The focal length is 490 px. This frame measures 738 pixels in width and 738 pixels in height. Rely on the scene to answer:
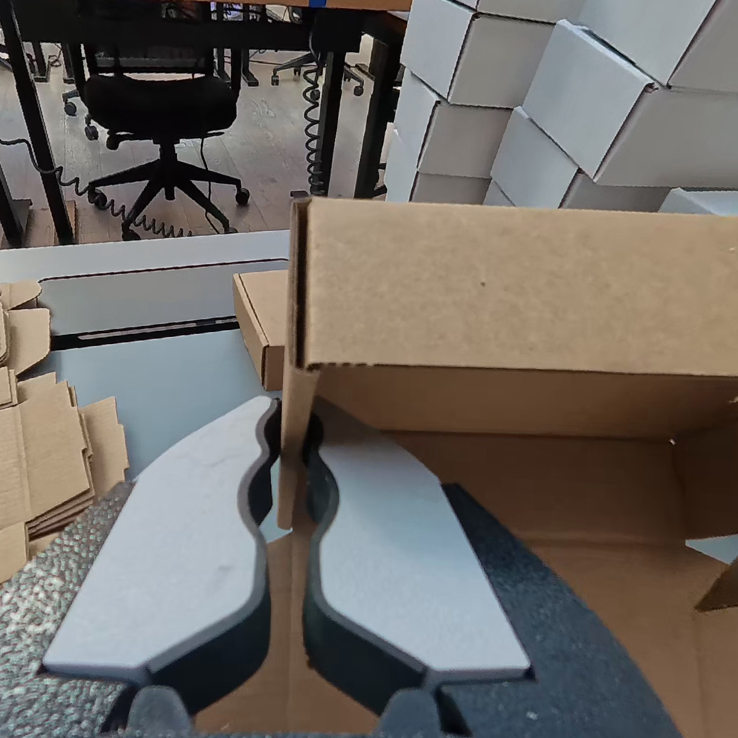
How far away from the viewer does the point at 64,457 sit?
0.27 m

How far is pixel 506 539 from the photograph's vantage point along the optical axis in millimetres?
83

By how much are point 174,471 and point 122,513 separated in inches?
0.55

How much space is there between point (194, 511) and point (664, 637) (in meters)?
0.19

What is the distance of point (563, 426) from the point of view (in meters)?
0.20

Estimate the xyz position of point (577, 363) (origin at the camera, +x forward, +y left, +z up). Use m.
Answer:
(0.088, -0.033, -0.001)

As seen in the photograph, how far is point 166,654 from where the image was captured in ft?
0.18

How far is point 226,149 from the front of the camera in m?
2.80

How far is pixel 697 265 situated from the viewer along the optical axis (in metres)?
0.10

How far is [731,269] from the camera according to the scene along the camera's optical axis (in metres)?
0.10

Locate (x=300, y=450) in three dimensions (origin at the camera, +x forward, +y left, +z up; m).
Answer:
(0.112, 0.017, -0.021)

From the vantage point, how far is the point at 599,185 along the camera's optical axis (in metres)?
0.38

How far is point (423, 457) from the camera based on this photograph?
0.19m

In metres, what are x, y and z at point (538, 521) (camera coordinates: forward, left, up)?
(0.193, -0.063, -0.062)
